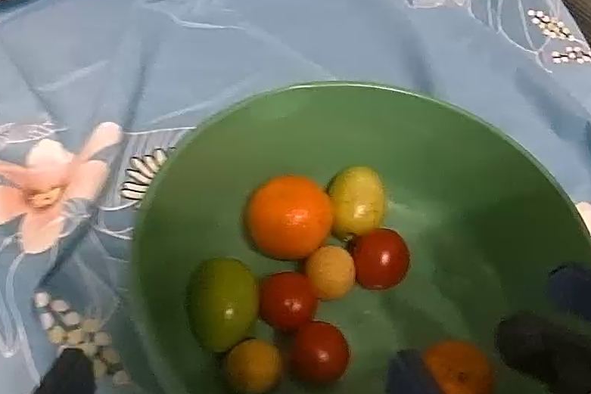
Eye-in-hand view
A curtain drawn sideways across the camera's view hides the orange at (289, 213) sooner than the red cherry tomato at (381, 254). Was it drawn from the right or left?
left
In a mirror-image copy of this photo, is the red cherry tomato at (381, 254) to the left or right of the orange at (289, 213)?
left
